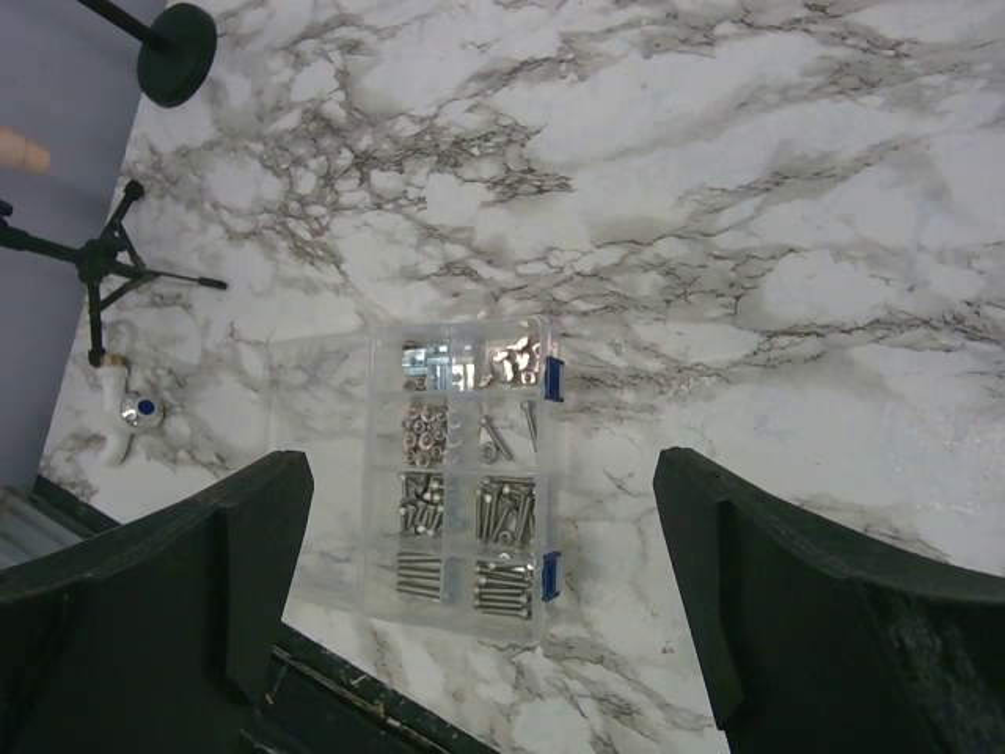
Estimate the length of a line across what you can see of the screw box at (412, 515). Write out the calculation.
True size ≈ 21.5 cm
Opposite edges: (411, 622), (415, 325)
Apparent size = sqrt((415 - 411)^2 + (622 - 325)^2) = 297 px
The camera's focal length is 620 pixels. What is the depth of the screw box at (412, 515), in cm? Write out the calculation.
Depth = focal length * true size / apparent size = 620 * 21.5 / 297 = 44.9 cm
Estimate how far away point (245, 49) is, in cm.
60.9
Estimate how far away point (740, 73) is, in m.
0.386
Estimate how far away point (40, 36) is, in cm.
63.0
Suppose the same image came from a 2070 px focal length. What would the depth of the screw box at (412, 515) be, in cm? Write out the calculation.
Depth = focal length * true size / apparent size = 2070 * 21.5 / 297 = 149.8 cm
